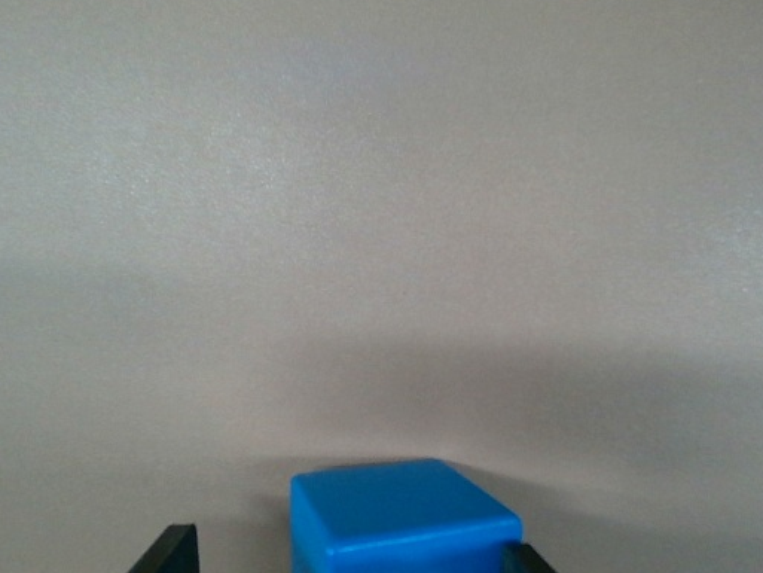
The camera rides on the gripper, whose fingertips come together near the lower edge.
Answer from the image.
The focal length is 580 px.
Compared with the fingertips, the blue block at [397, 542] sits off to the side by 1 cm to the right.
